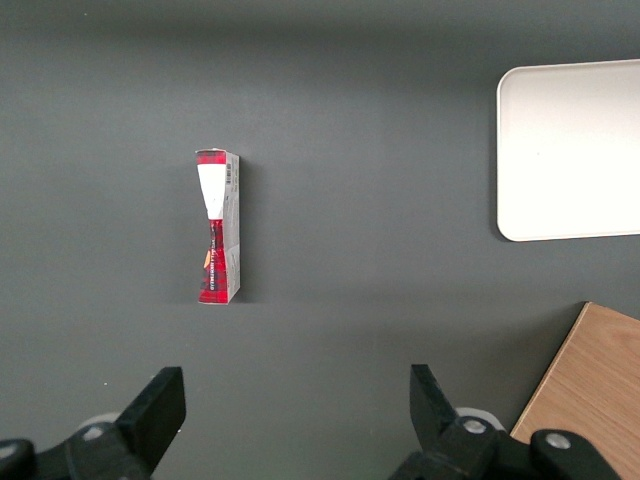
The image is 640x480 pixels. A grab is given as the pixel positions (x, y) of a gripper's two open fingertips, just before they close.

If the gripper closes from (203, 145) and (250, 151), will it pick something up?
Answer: No

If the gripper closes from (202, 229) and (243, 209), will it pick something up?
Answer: Yes

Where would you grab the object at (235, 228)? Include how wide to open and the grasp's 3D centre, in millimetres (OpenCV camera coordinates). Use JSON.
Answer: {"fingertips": [[203, 220], [241, 237]], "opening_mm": 58, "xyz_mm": [-142, -23, 548]}

